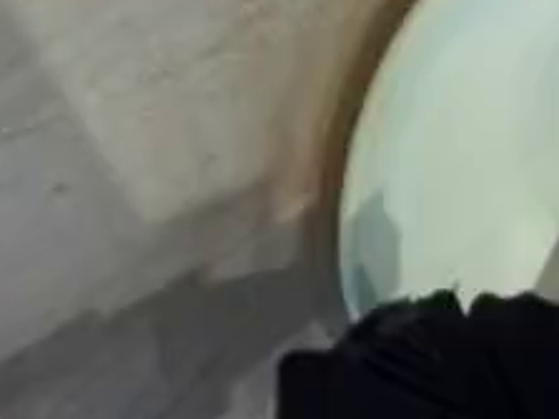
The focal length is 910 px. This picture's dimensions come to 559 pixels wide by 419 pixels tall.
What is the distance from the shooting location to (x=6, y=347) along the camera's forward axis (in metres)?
0.151

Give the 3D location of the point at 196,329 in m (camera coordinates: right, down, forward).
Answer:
(-0.017, 0.025, 0.186)

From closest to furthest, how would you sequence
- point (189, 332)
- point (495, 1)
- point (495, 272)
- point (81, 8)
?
point (81, 8), point (189, 332), point (495, 1), point (495, 272)

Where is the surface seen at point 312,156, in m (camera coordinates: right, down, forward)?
(0.007, -0.011, 0.198)

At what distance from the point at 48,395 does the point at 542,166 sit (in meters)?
0.165

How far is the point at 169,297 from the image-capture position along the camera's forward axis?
0.177m

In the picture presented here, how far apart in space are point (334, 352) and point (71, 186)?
55 millimetres

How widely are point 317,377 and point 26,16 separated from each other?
0.248 ft

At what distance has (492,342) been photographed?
172 mm

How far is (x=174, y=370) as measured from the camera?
184 mm

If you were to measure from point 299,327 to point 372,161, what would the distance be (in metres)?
0.042

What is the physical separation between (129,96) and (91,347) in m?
0.046

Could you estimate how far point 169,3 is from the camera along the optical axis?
0.519 feet

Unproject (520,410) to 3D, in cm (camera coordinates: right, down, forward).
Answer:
(4.2, 3.5, 15.8)

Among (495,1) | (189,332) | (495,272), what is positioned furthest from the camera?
(495,272)

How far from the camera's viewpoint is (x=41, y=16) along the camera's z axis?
0.461 feet

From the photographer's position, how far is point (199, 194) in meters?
0.176

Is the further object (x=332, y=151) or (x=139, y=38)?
(x=332, y=151)

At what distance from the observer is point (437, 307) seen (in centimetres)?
18.1

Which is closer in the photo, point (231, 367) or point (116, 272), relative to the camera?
point (116, 272)

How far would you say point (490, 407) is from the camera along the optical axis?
0.158m

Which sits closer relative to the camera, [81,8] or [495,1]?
[81,8]
